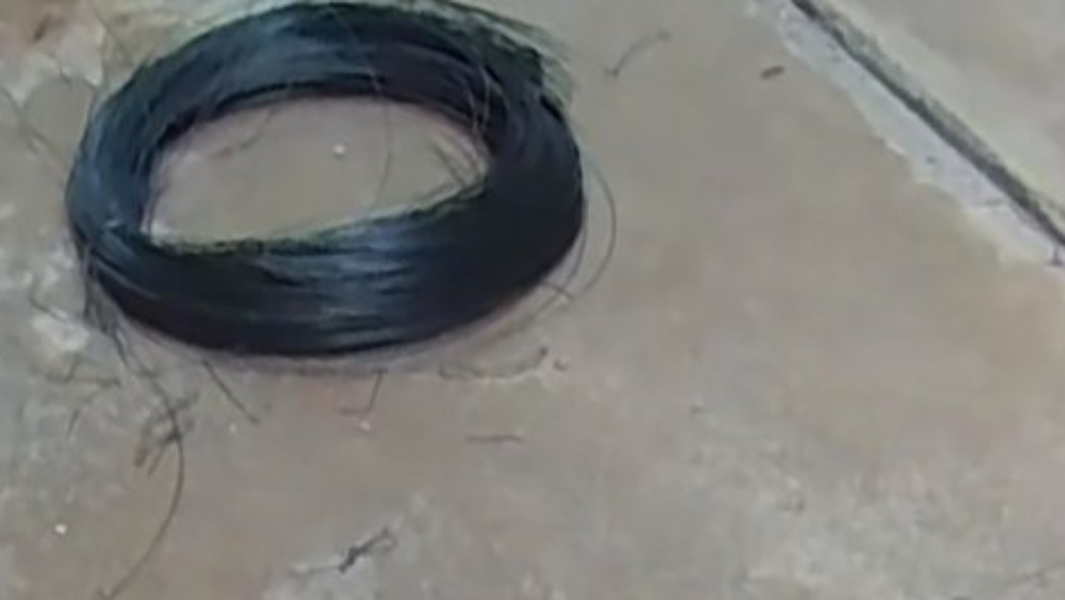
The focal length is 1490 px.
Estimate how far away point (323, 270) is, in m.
0.883
